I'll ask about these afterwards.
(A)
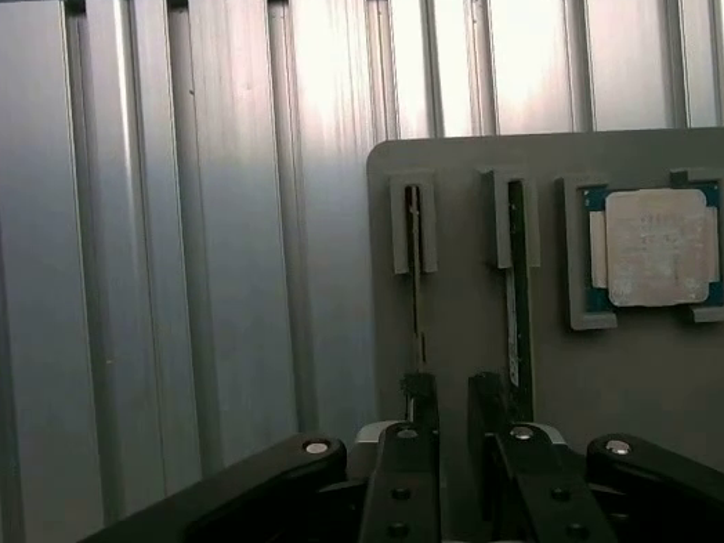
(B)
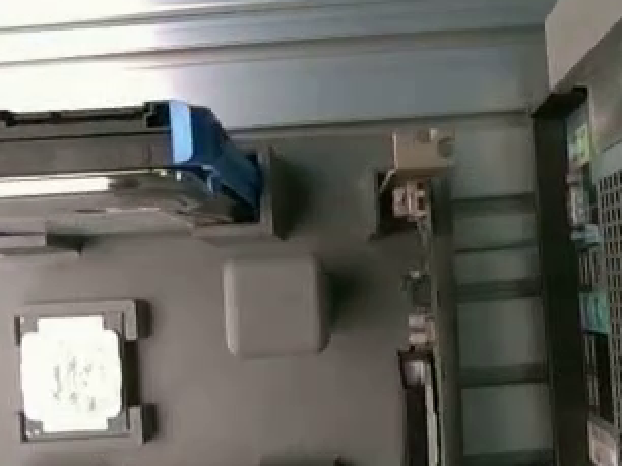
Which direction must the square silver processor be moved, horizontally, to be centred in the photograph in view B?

Right

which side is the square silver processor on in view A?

Right

